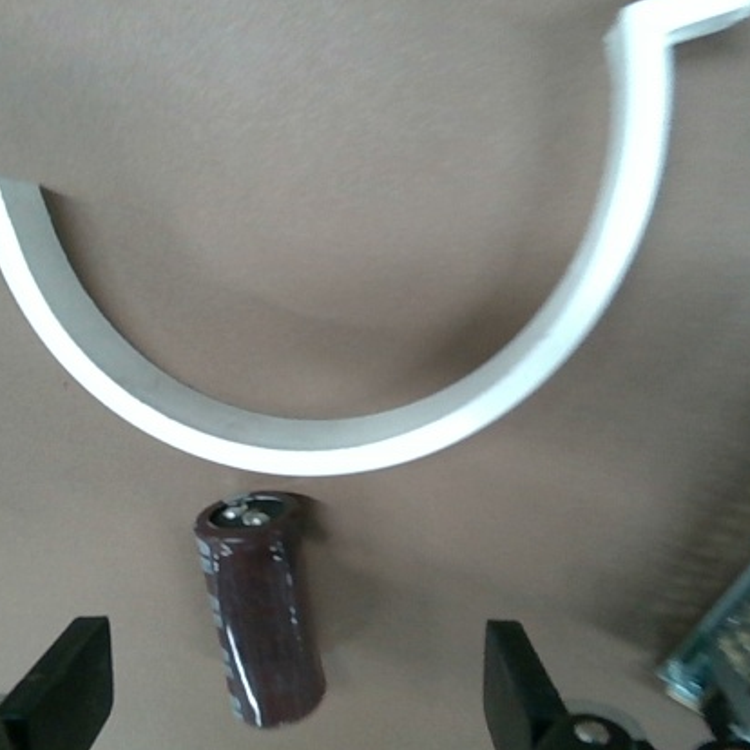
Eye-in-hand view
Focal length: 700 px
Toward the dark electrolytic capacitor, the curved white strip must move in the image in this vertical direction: down.
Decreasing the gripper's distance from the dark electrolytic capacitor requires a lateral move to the left.
